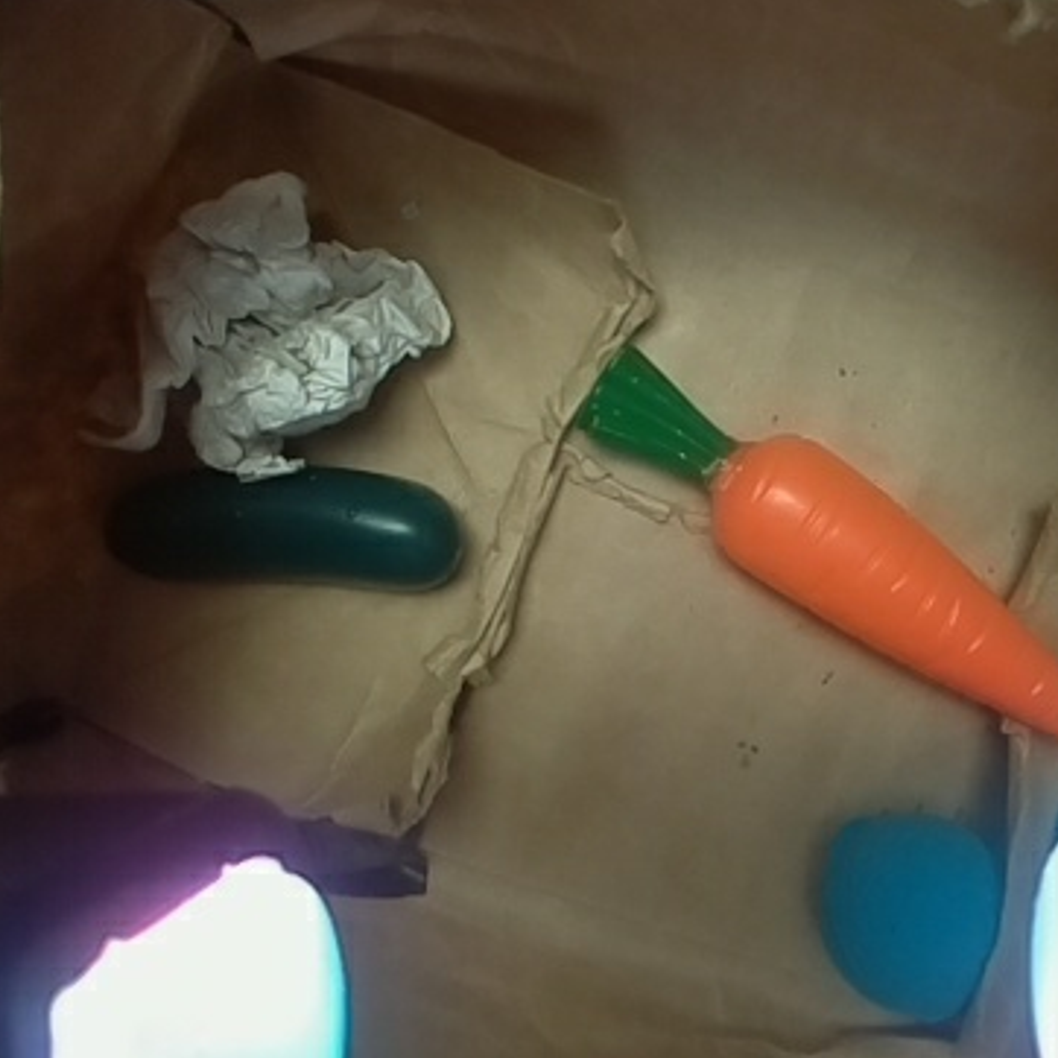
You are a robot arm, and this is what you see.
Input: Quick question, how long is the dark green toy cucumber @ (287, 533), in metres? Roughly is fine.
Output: roughly 0.07 metres
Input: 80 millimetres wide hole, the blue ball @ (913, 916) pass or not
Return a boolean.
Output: true
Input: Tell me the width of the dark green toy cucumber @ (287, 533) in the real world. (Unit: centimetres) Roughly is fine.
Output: roughly 2 centimetres
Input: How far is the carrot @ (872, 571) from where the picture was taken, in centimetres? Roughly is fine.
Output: roughly 18 centimetres
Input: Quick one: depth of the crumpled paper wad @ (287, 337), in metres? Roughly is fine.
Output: roughly 0.18 metres
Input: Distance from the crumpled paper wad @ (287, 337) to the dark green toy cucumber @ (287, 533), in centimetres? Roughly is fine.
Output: roughly 4 centimetres
